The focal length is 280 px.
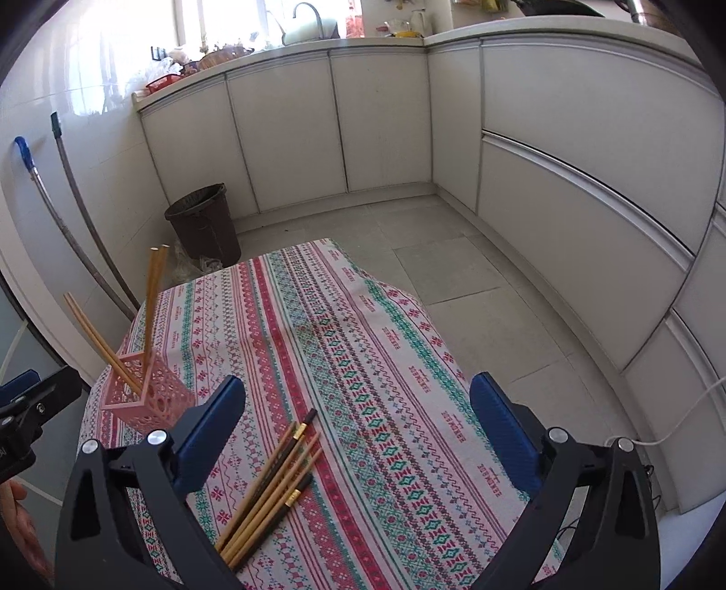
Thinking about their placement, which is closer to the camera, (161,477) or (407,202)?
(161,477)

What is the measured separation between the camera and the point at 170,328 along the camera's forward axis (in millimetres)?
406

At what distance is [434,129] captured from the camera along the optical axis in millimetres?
997

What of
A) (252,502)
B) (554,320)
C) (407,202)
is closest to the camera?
(252,502)

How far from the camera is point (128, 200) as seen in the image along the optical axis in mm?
685

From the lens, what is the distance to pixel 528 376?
21.46 inches

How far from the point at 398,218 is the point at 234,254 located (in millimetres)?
684

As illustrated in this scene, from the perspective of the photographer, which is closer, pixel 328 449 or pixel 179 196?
pixel 328 449

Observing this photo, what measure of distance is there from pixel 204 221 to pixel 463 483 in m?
0.987

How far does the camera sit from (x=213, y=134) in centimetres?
85.2

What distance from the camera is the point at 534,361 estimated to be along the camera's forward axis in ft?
1.870

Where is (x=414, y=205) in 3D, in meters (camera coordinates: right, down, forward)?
(0.256, -0.429, 1.204)

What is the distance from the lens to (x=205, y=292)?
18.33 inches

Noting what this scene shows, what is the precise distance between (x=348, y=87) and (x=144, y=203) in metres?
0.907

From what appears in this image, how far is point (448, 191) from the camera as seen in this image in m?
1.100

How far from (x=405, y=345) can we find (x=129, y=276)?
2.881 ft

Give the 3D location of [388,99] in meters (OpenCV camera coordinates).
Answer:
(0.121, -0.810, 0.910)

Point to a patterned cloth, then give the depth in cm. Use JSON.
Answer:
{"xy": [363, 345], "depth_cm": 35.2}
